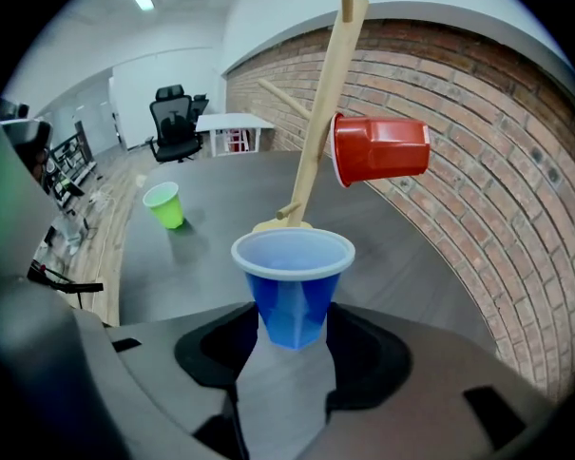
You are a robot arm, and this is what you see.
Please report the distance between the lens and the dark grey table at pixel <422, 274>. Reply in plain English. It's about 284 millimetres away.
Please report the distance between the lens and point <173, 278>. Reply in plain English. It's about 208 millimetres away.
Please report the distance between the lens and point <373, 151>. Reply in plain English. It's about 96 millimetres away.
Please report the distance between the lens and point <280, 199>. Reply in plain English. It's about 390 millimetres away.
Please report the distance between the lens and point <320, 174>. Reply in plain English. It's about 534 millimetres away.
